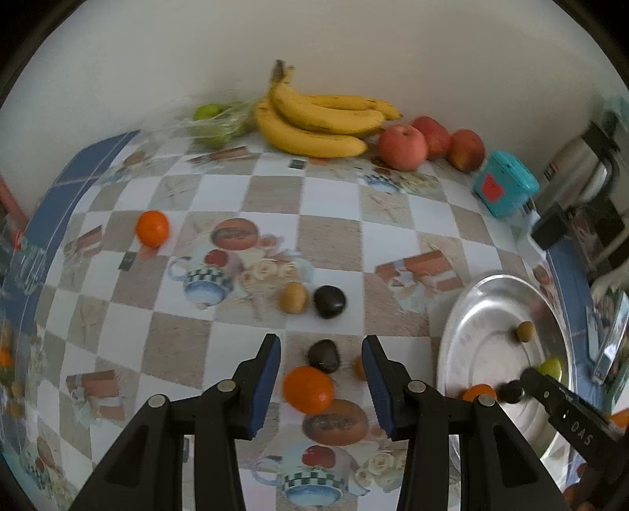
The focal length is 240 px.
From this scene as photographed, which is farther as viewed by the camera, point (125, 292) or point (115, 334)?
point (125, 292)

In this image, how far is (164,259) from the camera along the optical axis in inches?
8.67

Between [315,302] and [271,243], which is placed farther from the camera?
[271,243]

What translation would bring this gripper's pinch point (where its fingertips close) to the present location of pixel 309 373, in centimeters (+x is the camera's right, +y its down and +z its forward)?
(-0.6, 3.2, 2.8)

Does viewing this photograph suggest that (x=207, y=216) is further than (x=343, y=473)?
Yes

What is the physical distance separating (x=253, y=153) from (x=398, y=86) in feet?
0.93

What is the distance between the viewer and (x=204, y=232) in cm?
23.9

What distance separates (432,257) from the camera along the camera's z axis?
9.83 inches

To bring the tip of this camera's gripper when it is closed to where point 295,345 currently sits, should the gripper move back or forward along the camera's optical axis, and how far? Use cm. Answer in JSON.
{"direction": "forward", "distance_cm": 6.7}

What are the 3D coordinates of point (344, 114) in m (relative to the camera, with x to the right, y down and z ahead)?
(0.035, -0.217, 0.270)

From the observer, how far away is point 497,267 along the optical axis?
0.26 m

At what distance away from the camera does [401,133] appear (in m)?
0.28

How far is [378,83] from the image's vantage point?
0.31 meters

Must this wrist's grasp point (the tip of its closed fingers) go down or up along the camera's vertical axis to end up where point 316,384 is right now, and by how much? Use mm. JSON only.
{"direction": "down", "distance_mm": 39}

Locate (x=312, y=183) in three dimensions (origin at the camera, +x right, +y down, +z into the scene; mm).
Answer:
(-8, -114, 280)

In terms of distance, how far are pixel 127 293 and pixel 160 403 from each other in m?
0.20

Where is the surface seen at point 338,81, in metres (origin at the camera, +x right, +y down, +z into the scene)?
(0.034, -0.338, 0.315)

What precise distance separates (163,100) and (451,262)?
584mm

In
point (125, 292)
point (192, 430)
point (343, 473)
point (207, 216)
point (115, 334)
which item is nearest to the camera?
point (192, 430)

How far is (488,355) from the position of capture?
0.666 ft

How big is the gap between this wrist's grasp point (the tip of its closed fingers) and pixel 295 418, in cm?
8.8

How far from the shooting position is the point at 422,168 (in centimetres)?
33.2

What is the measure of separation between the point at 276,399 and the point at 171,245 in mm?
194

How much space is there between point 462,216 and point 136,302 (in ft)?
1.36

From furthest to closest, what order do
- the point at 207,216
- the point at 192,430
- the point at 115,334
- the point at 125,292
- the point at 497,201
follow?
the point at 497,201
the point at 207,216
the point at 125,292
the point at 115,334
the point at 192,430

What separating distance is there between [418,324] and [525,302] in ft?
0.54

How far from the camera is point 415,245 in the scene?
254 millimetres
